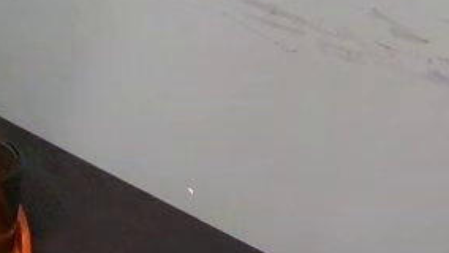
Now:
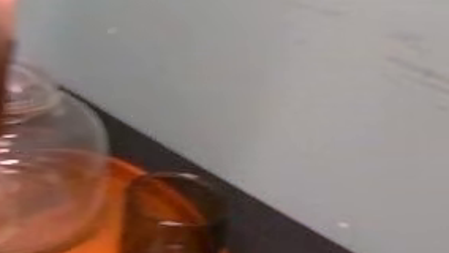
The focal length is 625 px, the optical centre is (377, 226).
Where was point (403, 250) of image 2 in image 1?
[257, 216]
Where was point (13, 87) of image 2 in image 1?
out of view
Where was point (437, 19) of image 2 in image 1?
out of view
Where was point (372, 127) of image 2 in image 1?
[214, 75]
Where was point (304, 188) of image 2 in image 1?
[142, 149]
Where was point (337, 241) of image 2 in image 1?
[183, 208]
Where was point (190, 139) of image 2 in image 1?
[5, 95]
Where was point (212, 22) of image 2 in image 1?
out of view
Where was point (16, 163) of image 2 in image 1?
out of view
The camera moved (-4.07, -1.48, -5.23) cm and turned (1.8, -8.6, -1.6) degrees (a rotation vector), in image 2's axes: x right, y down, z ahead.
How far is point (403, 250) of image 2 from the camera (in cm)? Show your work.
Match in image 1: (257, 216)
Lens distortion: small
With the camera's turn undone = (257, 216) rotated by (-1.8, 8.6, 1.6) degrees = (352, 234)
Shift in x = 352 - 403 = -51 px
Pixels from centre = 352 - 377 = -25 px
Depth = (focal length * move right - pixels from centre * move ahead) / shift = (625 * (-4.07) - (-25) * (-5.23)) / (-51) = (-2543.75 - 130.75) / (-51) = -2674.5 / (-51) = 52.4 cm
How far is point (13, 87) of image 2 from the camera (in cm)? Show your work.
Match in image 1: out of view, so can't triangulate
Depth ~ 37.6 cm
